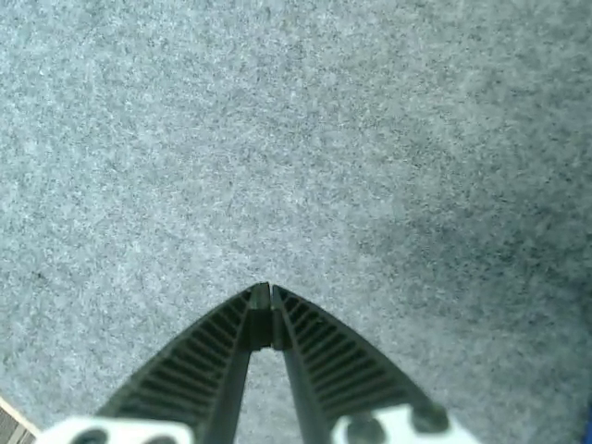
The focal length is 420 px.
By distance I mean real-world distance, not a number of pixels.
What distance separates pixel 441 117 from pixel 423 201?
0.044 m

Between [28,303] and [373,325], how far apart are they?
20.8 cm

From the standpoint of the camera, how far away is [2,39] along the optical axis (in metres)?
0.266

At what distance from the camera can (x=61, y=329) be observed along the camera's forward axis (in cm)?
25.3

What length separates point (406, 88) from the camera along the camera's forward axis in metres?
0.219

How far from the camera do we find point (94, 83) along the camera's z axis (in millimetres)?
253

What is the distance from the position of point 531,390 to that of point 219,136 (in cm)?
20.9

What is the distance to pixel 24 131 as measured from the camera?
26.1 cm

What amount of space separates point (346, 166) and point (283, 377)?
0.120 m

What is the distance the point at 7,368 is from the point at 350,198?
234 millimetres

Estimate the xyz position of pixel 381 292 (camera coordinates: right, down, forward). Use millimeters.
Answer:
(46, 37, 220)

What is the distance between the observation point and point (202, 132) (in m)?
0.240

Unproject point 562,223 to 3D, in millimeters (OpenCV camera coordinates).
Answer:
(131, 0, 205)

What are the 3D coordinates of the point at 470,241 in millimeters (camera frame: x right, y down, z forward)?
(89, 10, 213)

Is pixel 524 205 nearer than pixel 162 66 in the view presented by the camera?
Yes

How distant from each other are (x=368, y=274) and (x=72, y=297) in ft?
0.579

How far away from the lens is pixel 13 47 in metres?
0.264

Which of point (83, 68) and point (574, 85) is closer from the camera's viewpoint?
point (574, 85)

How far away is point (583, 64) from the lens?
20.5 cm

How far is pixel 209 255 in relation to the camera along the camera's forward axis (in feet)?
0.780

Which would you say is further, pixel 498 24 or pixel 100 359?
pixel 100 359
